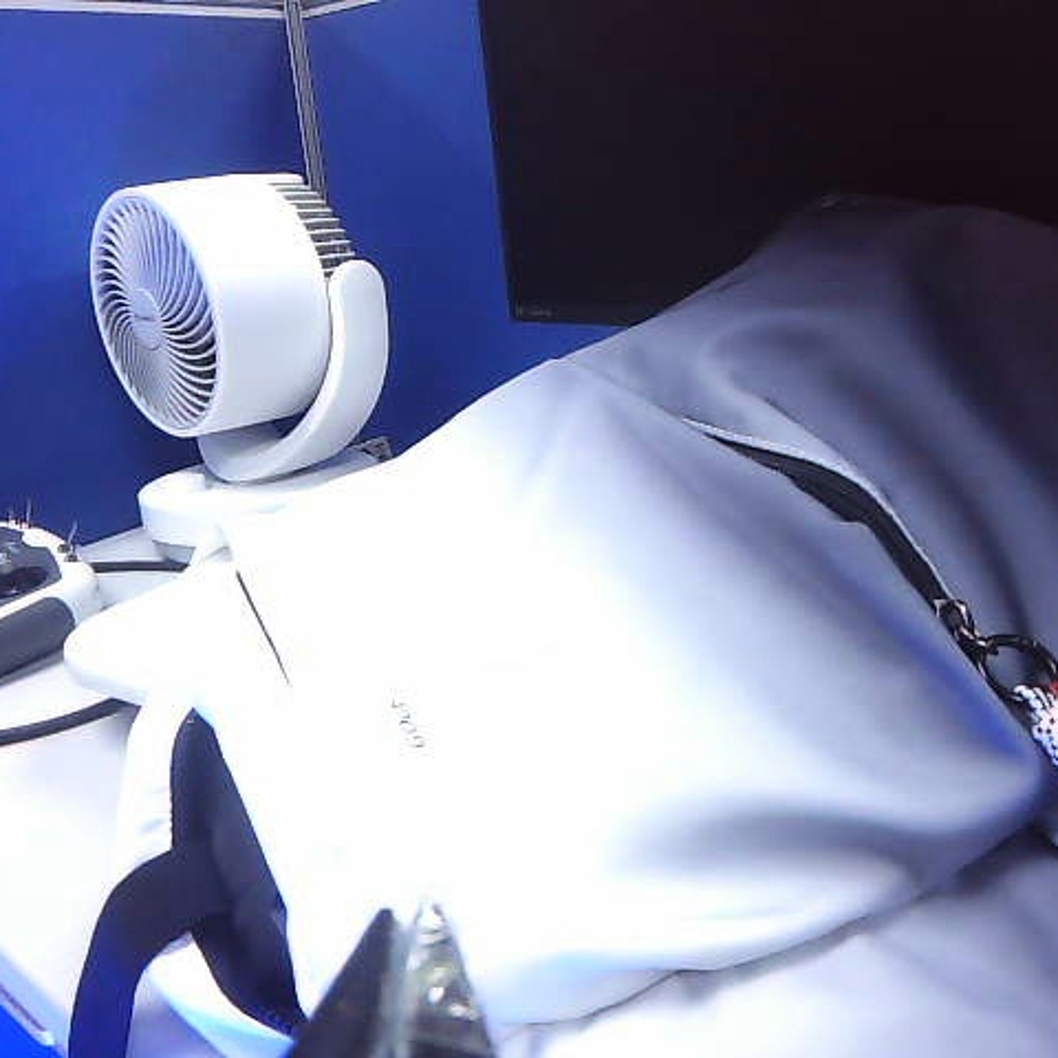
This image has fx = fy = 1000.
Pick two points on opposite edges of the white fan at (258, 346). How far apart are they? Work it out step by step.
Real size: about 23.2 cm
Endpoints: (119, 378), (386, 318)
Apparent size = sqrt((386 - 119)^2 + (378 - 318)^2) = 274 px
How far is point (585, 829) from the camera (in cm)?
28.5
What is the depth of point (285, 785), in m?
0.313
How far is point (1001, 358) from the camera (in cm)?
34.1
